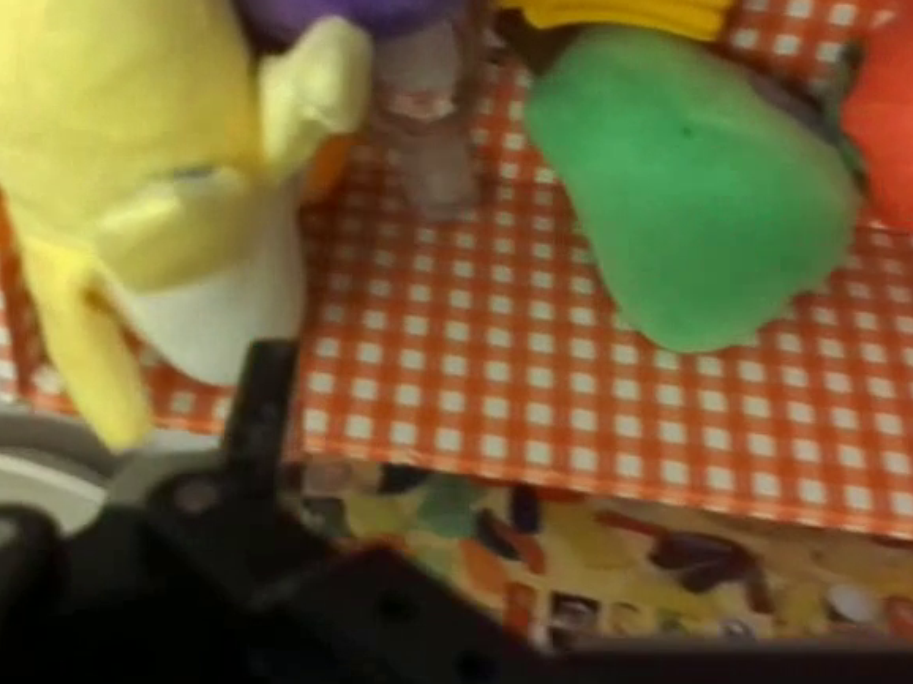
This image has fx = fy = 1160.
Operator: Length of the green plush at x=710, y=184 (mm)? Digits only.
Robot: 78
Operator: Give the depth of the green plush at x=710, y=184 relative to the camera. Measure in mm. Digits only.
Robot: 262
Operator: gripper aperture needed for the green plush at x=710, y=184 (mm)? Digits only.
Robot: 54
